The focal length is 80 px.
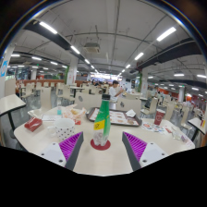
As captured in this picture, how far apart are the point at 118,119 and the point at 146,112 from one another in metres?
1.688

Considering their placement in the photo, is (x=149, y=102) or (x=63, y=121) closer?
(x=63, y=121)

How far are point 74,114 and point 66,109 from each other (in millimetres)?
68

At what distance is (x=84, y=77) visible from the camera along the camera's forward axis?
7224mm

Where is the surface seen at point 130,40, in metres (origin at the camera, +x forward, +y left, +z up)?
(2.814, -1.289, 3.029)

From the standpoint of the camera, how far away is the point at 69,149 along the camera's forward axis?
0.285 ft

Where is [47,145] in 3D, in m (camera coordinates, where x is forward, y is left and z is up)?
(0.228, 0.228, -0.172)

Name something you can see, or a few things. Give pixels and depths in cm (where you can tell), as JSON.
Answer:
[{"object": "red cup", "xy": [159, 117], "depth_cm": 54.4}, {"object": "clear plastic bottle", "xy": [101, 120]}, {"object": "red packet", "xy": [34, 123]}, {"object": "white table", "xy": [100, 162], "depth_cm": 22.1}, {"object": "person", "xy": [115, 91], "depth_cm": 264.3}, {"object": "red round coaster", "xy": [101, 147], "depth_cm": 29.6}]

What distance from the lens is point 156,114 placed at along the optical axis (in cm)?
56.8

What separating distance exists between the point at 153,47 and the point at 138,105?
4.062 m

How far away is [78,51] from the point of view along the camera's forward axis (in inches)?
136.92

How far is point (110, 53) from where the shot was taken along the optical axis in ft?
15.530

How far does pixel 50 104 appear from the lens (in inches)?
44.48

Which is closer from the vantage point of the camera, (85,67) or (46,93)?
(46,93)

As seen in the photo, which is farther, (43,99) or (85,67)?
(85,67)

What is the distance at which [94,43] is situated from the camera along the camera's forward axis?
125.87 inches

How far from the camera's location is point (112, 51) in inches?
174.31

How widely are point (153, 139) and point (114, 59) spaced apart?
6.548 metres
